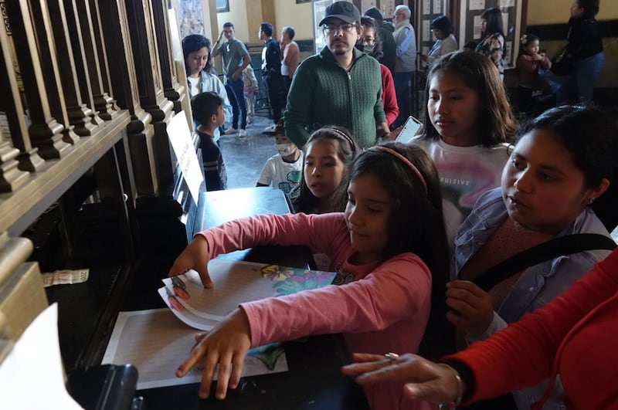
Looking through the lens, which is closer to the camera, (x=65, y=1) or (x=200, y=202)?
(x=65, y=1)

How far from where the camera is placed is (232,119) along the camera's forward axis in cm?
698

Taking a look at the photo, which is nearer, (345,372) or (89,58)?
(345,372)

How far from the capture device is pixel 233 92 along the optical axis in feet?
22.1

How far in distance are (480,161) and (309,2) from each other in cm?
745

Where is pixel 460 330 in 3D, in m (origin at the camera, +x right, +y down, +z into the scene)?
(0.38, 0.31, 1.21)

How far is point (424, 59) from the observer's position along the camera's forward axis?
5.93 meters

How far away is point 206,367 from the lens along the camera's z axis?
0.67 meters

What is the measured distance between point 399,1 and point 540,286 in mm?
5998

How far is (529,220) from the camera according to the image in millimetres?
1035

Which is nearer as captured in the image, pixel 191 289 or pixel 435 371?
pixel 435 371

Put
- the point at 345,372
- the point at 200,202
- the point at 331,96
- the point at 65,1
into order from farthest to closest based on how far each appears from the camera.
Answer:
the point at 331,96, the point at 200,202, the point at 65,1, the point at 345,372

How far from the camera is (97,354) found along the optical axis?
2.55 feet

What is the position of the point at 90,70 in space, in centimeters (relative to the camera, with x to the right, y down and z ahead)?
(-46, -28, 101)

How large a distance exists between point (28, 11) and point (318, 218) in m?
0.75

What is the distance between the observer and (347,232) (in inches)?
46.1

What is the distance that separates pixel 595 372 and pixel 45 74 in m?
0.97

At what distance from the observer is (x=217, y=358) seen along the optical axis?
2.26 ft

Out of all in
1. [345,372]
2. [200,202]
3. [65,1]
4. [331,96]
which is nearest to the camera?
[345,372]

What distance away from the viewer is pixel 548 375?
0.85m

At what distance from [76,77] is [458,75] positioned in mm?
1069

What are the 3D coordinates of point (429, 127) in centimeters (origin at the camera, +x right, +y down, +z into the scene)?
(41, -26, 162)

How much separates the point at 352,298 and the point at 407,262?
159mm
